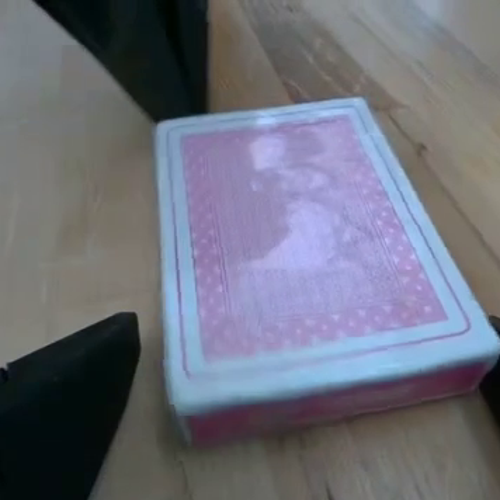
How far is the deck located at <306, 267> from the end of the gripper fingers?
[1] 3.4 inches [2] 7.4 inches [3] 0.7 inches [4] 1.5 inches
3
